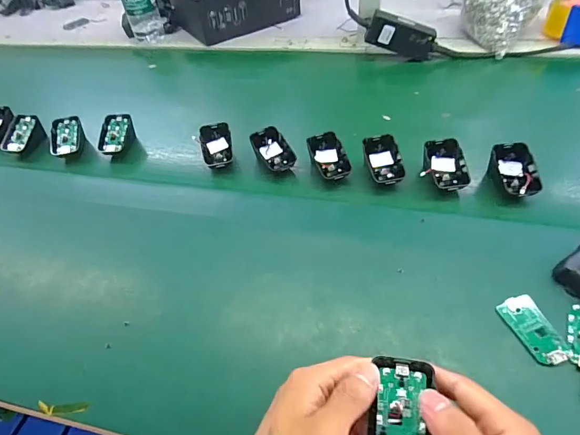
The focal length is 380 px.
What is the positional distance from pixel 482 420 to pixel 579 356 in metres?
0.172

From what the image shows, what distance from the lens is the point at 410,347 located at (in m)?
0.365

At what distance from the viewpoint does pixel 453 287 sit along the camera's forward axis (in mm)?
403

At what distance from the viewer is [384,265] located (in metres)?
0.419

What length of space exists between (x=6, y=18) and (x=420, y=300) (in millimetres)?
1308

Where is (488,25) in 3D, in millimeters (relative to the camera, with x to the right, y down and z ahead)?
(350, -339, 688)

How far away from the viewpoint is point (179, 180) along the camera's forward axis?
21.91 inches

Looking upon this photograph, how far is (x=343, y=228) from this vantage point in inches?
17.91

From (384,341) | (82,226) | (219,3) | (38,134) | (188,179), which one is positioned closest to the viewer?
(384,341)

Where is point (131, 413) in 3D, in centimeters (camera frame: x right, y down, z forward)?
(-14.8, 18.2, 34.9)

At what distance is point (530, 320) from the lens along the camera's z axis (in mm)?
368

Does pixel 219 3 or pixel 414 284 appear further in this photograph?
pixel 219 3

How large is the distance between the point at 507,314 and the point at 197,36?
781mm

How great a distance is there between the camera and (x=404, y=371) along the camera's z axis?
0.274 meters

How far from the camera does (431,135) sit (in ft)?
2.603

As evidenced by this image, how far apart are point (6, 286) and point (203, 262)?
230mm

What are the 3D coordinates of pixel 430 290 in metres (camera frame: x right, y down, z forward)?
(0.145, 0.076, 0.401)

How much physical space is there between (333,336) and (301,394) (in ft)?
0.433

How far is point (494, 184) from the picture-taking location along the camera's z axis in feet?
1.633

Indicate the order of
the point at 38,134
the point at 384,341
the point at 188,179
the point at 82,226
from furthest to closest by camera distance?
1. the point at 38,134
2. the point at 188,179
3. the point at 82,226
4. the point at 384,341

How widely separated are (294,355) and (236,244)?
14.8 cm

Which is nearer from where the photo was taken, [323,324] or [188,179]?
[323,324]

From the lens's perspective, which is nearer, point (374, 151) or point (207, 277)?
point (207, 277)
